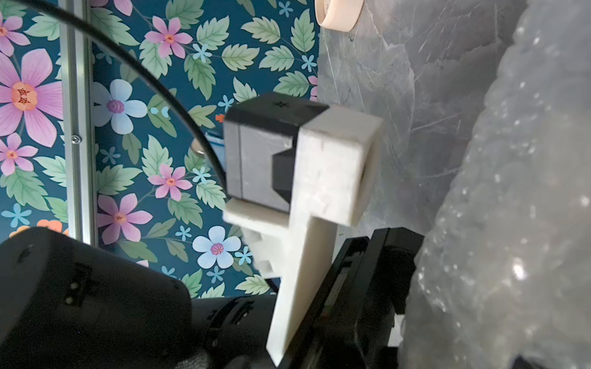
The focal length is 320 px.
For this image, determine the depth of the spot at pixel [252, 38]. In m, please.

Close to 0.680 m.

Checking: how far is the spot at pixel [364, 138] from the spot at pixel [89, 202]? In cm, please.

It comes to 67.9 cm.

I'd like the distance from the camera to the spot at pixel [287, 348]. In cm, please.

Around 11.7 cm.

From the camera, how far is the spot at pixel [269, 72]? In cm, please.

Roughly 69.5 cm.

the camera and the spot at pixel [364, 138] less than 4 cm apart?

No.

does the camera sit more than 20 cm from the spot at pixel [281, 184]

No.

